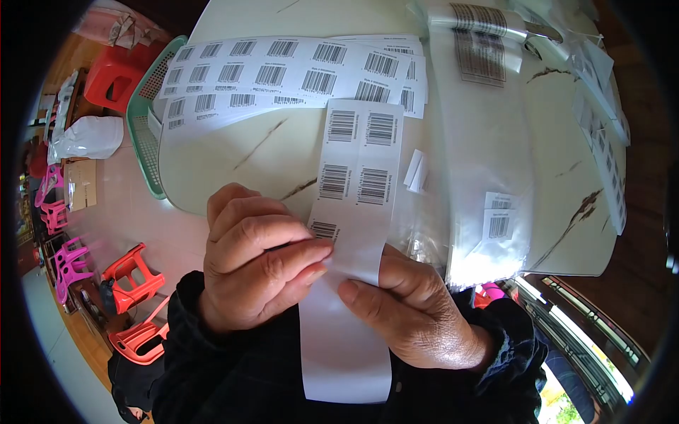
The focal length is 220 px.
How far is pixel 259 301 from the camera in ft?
0.366

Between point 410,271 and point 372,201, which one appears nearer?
point 410,271

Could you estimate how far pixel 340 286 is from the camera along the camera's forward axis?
0.465ft

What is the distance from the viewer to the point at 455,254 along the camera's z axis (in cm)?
16.6

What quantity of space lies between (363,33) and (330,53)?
39 mm

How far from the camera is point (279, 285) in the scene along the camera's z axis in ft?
0.378

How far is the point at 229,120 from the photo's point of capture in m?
0.162

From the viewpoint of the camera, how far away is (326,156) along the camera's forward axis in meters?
0.167

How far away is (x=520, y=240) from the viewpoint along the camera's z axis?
0.171m

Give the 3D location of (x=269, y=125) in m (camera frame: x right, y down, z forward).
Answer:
(-0.069, -0.078, 0.167)

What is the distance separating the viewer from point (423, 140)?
0.549 ft

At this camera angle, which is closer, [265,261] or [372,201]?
[265,261]

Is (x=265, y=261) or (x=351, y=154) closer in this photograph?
(x=265, y=261)

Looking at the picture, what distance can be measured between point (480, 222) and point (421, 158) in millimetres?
75

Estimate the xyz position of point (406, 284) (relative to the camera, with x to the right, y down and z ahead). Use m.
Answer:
(0.035, 0.042, 0.126)

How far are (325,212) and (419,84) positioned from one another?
0.135 metres

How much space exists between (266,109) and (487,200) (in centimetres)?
20.6

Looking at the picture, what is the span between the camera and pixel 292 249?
4.83 inches

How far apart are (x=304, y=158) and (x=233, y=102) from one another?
0.290 feet

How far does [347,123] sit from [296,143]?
0.151ft

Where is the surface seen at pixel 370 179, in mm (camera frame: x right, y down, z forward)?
(15, -27, 160)
